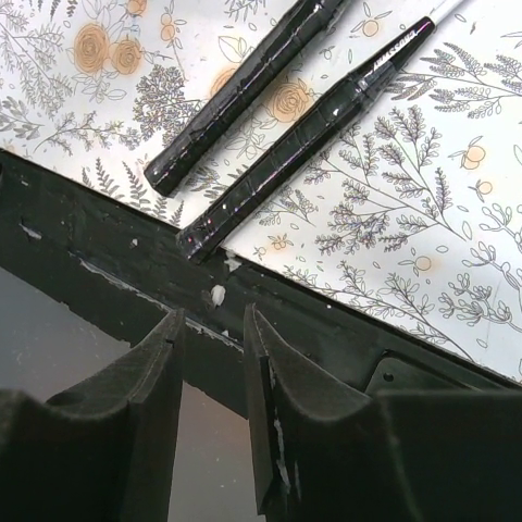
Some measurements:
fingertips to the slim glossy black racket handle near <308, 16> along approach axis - 193 millimeters.
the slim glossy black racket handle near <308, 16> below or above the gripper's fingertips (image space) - Above.
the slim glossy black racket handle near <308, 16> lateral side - Right.
